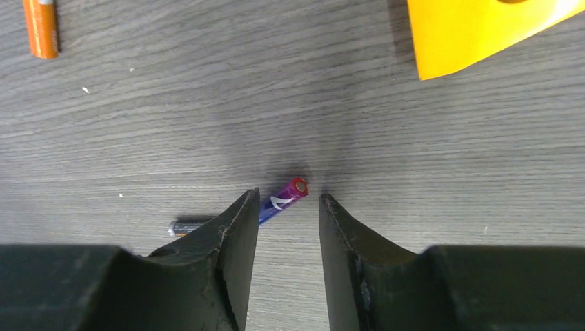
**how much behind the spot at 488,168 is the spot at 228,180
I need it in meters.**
around 0.043 m

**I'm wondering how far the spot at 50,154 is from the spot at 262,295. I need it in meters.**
around 0.172 m

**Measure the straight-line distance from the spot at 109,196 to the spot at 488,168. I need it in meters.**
around 0.220 m

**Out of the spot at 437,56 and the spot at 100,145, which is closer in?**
the spot at 437,56

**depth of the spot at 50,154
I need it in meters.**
around 0.194 m

